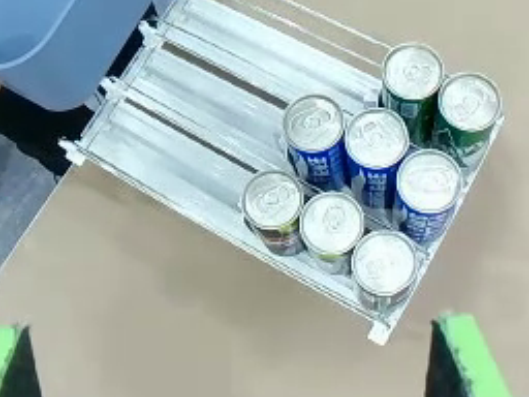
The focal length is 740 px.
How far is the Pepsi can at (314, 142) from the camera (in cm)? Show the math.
True size ≈ 4.5 cm
Edges: (286, 142), (341, 142)
Apparent size = 341 - 286 = 55 px
Distance from the camera = focal length * true size / apparent size = 740 * 4.5 / 55 = 60.5 cm
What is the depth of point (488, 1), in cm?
76.5
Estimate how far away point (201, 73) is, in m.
0.787
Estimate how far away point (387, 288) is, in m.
0.557
